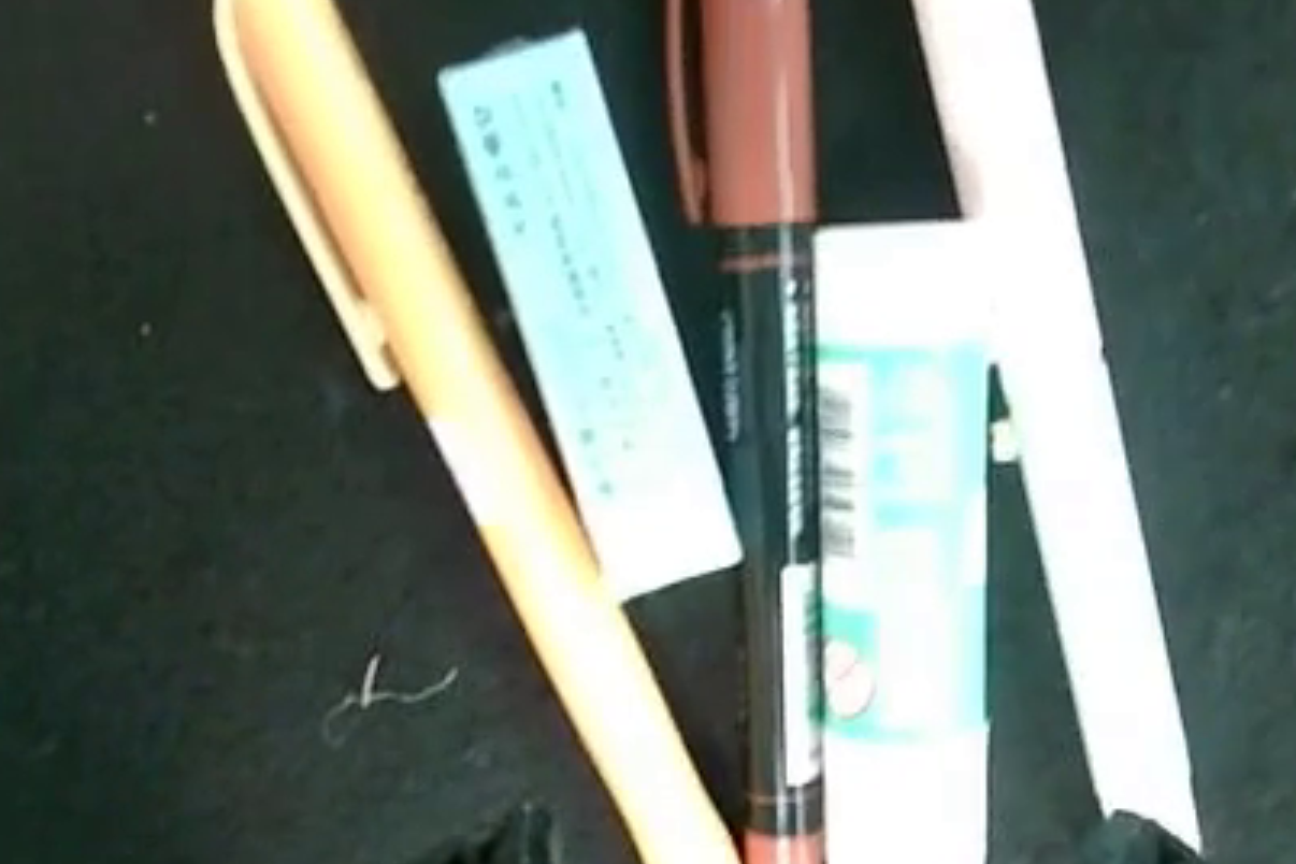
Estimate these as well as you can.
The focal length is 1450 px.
### Which way, left or right, should the orange pen at (x=452, y=369) be dragged across the image to reach the brown pen at (x=752, y=343)? Format: JSON
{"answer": "right"}

### To get the glue stick at (x=901, y=614) over to the orange pen at (x=452, y=369), would it have to go right or left in the image? Format: JSON
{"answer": "left"}

### To drag the white stick at (x=1049, y=343) across to the glue stick at (x=901, y=614), does it go up or down in the image? Format: JSON
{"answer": "down"}

### In the photo, does the orange pen at (x=452, y=369) lie right or left of the white stick at (x=1049, y=343)? Format: JSON
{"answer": "left"}

### In the picture, does the path from the orange pen at (x=452, y=369) to the glue stick at (x=901, y=614) go down or up? Format: JSON
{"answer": "down"}

